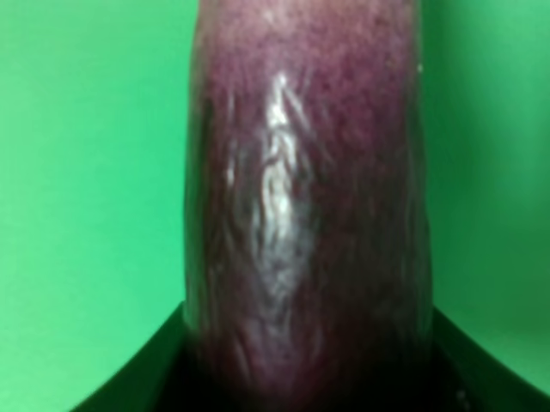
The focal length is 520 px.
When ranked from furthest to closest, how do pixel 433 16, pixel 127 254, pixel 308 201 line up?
pixel 127 254 > pixel 433 16 > pixel 308 201

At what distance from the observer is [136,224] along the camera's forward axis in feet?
0.652

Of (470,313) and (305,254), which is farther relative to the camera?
(470,313)

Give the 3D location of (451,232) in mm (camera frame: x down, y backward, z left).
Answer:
(11, -194, -66)

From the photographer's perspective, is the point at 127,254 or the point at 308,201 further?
the point at 127,254

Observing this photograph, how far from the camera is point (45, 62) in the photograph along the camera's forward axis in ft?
0.601

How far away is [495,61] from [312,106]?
0.399ft

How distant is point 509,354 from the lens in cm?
20.7

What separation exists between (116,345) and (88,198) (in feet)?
0.205

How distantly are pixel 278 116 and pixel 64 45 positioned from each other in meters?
0.130

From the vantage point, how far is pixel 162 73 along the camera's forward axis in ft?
0.596

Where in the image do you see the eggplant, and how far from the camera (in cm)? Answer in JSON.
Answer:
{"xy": [306, 215], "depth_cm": 8.1}

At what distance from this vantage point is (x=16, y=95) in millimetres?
187

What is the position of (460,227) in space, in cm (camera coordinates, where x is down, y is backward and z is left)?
(0.9, -19.4, -6.9)

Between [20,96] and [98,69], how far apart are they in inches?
1.20

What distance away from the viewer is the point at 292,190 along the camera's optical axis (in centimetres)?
8.1

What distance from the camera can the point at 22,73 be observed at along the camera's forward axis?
7.27 inches

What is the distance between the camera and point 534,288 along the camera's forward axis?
199 mm
